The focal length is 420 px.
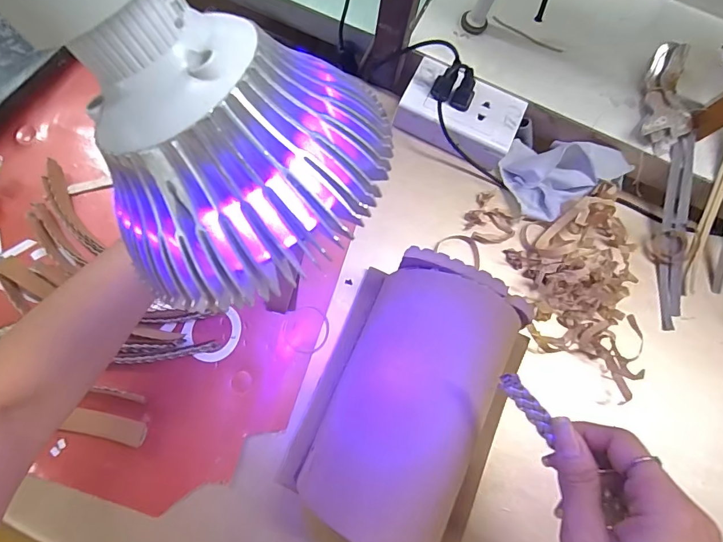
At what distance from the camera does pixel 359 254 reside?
425 mm

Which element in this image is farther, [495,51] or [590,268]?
[495,51]

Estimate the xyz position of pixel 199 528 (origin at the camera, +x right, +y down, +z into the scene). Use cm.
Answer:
(-13.6, 21.6, 34.8)

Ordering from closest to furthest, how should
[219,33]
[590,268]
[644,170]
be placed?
[219,33], [590,268], [644,170]

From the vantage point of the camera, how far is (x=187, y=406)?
1.220 feet

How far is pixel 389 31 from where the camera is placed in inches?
15.99

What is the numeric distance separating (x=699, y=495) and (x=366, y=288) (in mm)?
356

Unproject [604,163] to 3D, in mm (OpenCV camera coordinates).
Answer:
(249, -110, 451)

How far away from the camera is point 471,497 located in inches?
14.58

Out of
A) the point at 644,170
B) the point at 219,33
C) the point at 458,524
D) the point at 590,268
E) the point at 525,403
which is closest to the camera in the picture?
the point at 219,33

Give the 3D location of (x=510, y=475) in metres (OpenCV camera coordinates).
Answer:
(0.129, 0.180, 0.380)

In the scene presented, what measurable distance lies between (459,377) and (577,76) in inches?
14.72

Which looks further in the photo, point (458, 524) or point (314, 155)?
point (458, 524)

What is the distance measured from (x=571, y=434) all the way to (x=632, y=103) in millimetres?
378

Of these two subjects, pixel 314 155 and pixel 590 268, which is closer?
pixel 314 155

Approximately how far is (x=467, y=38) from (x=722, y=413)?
0.451 metres

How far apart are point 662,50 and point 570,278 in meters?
0.266

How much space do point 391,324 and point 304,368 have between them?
0.369 feet

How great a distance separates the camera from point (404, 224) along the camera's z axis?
17.47 inches

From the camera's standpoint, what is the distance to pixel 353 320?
1.305 feet

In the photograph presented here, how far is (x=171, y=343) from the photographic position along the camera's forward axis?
0.375m

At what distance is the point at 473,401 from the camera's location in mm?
297

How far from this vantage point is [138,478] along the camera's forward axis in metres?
0.354
